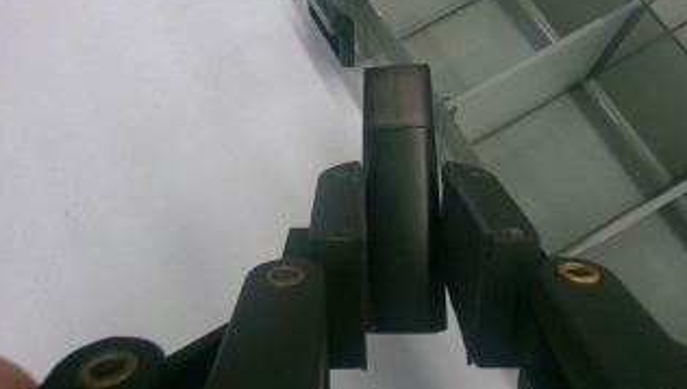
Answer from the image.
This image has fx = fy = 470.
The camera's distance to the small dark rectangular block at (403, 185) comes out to 98 mm.
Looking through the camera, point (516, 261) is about 73 mm away.
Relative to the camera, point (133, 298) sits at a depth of 162 mm.
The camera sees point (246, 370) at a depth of 55 mm.
